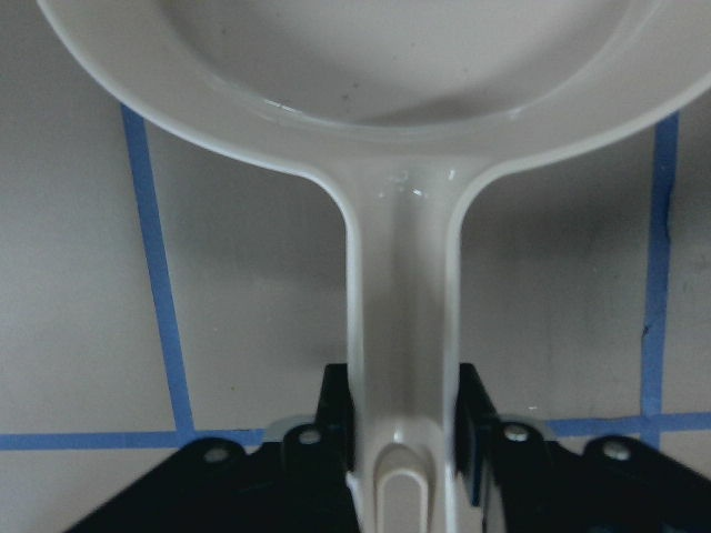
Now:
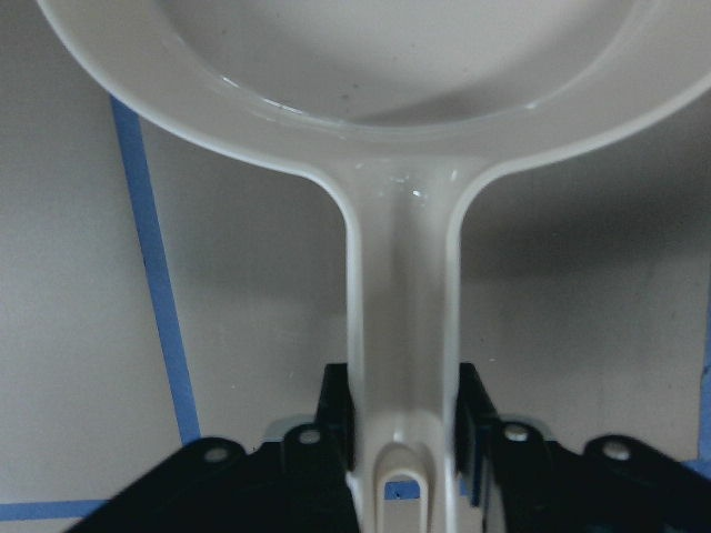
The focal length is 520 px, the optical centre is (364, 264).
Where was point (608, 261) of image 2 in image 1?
[551, 219]
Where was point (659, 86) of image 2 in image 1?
[578, 50]
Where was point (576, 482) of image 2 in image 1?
on the gripper
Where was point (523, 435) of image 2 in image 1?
on the gripper
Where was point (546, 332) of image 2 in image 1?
[495, 283]
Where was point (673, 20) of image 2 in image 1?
out of view
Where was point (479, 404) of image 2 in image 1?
on the gripper
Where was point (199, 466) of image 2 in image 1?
on the gripper
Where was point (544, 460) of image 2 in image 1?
on the gripper
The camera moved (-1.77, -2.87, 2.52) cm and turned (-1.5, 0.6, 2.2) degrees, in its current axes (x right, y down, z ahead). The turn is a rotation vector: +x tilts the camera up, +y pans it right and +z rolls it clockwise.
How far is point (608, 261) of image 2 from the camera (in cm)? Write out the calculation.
Match in image 1: (551, 219)
Lens distortion: small
With the camera's turn undone = (551, 219) rotated by (1.5, -0.6, -2.2) degrees = (543, 198)
Disparity in x = 543 - 608 = -65 px
Pixels from centre = 543 - 364 = 179 px
Depth = (focal length · move right - pixels from centre · move ahead) / disparity = (520 · (-1.77) - 179 · 2.52) / (-65) = (-920.4 - 451.08) / (-65) = -1371.48 / (-65) = 21.1 cm
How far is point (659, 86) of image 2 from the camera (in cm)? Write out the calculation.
Match in image 1: (578, 50)
Lens distortion: small
With the camera's turn undone = (578, 50) rotated by (1.5, -0.6, -2.2) degrees = (565, 27)
Disparity in x = 565 - 659 = -94 px
Pixels from centre = 565 - 364 = 201 px
Depth = (focal length · move right - pixels from centre · move ahead) / disparity = (520 · (-1.77) - 201 · 2.52) / (-94) = (-920.4 - 506.52) / (-94) = -1426.92 / (-94) = 15.2 cm
